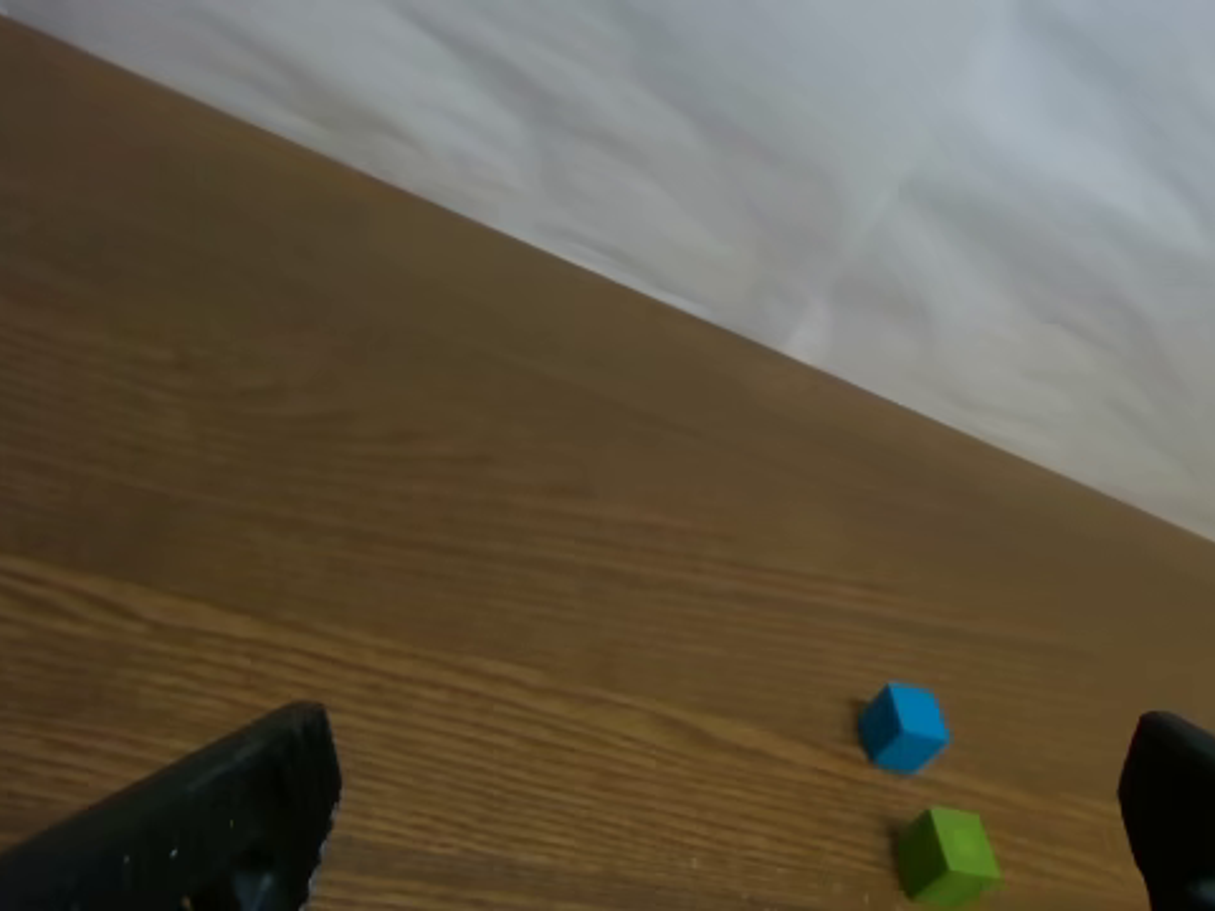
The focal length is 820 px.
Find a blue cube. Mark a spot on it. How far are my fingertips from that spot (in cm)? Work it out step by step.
Where the fingertips would meet: pixel (720, 761), depth ≈ 9.6 cm
Blue cube: pixel (902, 732), depth ≈ 35.6 cm
Ahead = object depth - fingertip depth = 35.6 - 9.6 = 26.0 cm
Right of the fingertips ≈ 8.0 cm
Down from the fingertips ≈ 8.4 cm
Distance = sqrt(ahead^2 + right^2 + down^2) = sqrt(26.0^2 + 8.0^2 + 8.4^2) = 28.5 cm
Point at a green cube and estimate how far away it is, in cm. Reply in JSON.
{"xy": [942, 851], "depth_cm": 31.3}
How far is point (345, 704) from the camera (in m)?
0.264
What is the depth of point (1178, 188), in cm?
63.2
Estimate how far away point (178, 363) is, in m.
0.340
